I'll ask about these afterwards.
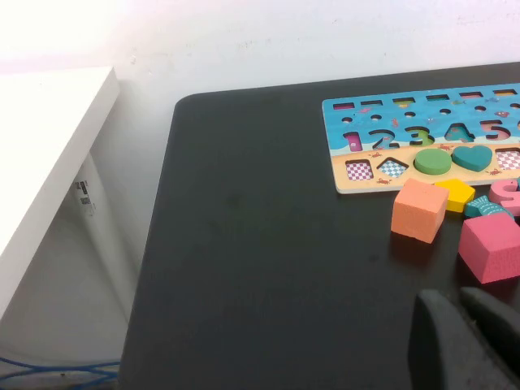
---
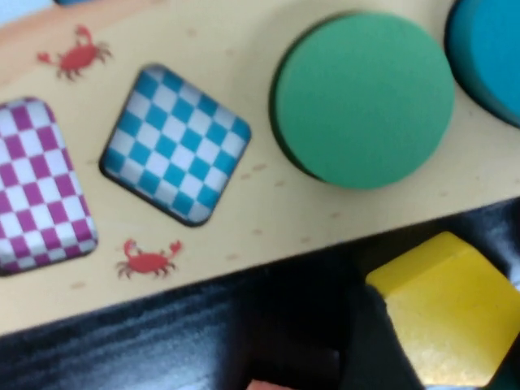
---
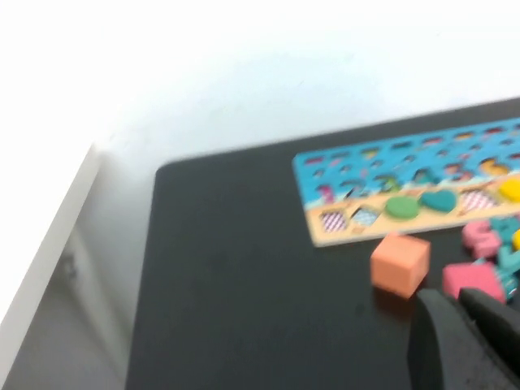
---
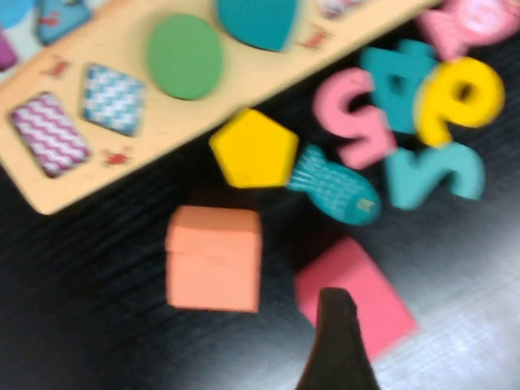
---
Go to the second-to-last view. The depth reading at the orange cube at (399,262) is 40.5 cm.
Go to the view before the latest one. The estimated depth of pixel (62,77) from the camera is 63.3 cm.
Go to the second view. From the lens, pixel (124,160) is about 10.9 cm away.
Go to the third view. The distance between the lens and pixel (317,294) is 43.3 cm.
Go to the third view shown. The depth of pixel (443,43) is 66.1 cm.
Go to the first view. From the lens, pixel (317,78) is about 67.6 cm away.
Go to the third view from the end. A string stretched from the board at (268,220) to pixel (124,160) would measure 3.5 cm.
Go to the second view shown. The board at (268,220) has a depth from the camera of 11.5 cm.
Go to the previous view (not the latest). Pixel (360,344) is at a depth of 38.2 cm.
